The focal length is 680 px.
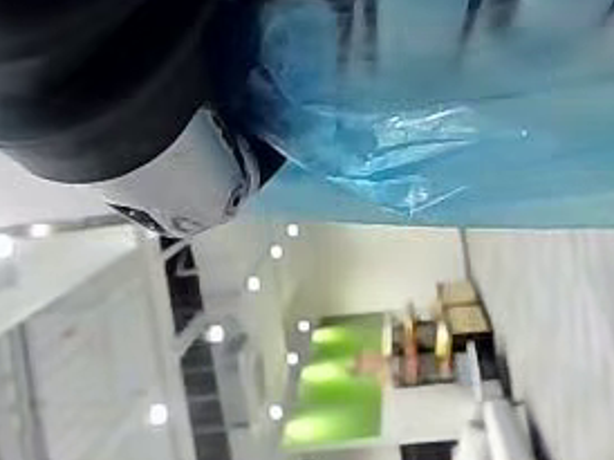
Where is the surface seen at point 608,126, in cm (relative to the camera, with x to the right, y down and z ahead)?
(3.8, -1.3, 8.5)

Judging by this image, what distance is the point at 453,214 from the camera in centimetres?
9.8

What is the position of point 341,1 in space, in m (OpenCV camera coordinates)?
(0.005, -0.031, 0.089)

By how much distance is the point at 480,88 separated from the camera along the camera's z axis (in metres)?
0.09

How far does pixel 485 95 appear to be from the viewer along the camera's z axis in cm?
8.7

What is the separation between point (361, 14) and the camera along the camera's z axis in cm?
8.9

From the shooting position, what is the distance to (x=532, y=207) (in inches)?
3.73

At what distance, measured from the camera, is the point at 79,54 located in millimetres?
57

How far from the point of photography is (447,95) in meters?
0.09

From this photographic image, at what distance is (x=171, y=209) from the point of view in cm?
9.2

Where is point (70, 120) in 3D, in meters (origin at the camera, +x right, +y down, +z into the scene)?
(-0.022, -0.010, 0.062)

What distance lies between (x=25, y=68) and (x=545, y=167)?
0.07 meters

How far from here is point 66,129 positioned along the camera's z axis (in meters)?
0.06
